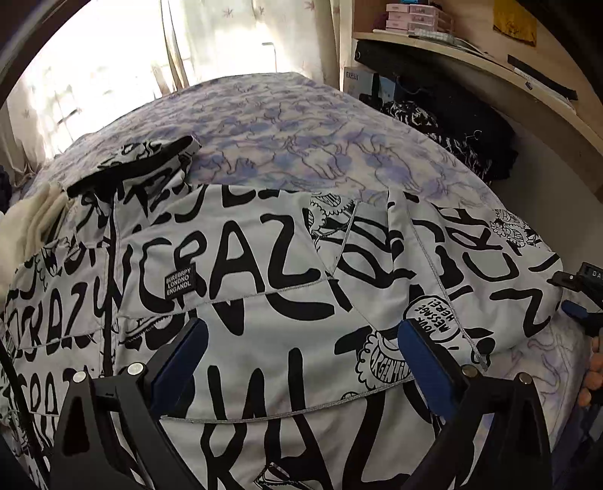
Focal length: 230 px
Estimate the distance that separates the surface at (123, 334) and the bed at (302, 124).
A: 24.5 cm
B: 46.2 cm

B

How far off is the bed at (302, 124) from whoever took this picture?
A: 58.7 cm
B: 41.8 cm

B

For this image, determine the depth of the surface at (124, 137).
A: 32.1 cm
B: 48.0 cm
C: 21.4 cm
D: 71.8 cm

B

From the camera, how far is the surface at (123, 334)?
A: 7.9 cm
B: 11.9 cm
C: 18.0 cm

C

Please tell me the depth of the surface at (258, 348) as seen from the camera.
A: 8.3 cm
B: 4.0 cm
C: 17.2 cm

C

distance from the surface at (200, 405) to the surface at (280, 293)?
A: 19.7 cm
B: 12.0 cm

B

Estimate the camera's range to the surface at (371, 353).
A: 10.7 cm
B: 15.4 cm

B

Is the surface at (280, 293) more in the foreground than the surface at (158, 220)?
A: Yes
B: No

A

